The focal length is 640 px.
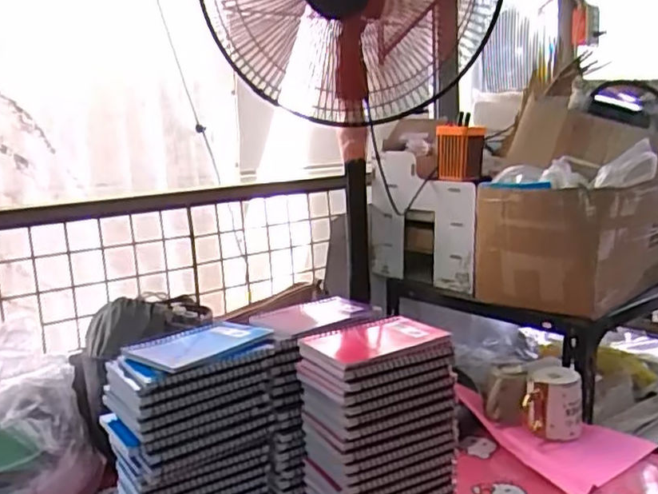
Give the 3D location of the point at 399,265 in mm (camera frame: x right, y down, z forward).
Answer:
(150, 40, 1357)

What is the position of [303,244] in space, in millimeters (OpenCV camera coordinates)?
(-52, -6, 1317)

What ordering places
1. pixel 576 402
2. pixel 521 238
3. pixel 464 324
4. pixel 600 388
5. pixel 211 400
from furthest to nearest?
1. pixel 464 324
2. pixel 600 388
3. pixel 521 238
4. pixel 576 402
5. pixel 211 400

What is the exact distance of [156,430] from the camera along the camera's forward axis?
0.566 m

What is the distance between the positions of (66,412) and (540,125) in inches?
35.85

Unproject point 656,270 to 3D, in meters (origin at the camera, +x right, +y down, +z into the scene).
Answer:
(0.638, 0.046, 1.252)

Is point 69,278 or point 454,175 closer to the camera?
point 69,278

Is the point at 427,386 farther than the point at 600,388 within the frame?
No

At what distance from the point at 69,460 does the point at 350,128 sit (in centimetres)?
61.3

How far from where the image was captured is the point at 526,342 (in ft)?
5.362

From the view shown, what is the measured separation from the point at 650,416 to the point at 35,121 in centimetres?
164.1

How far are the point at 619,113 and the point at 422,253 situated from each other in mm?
451

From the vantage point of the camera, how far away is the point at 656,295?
116.6 centimetres

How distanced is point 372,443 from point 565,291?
567 millimetres

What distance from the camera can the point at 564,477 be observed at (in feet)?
2.860

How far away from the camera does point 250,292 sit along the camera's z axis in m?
1.259

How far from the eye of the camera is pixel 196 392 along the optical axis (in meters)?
0.588

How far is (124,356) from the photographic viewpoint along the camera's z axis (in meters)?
0.616

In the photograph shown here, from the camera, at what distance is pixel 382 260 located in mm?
1369

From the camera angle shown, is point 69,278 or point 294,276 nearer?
point 69,278

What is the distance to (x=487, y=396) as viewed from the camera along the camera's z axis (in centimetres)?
106.7

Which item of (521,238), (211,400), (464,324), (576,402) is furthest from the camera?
(464,324)

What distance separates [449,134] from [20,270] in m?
1.129
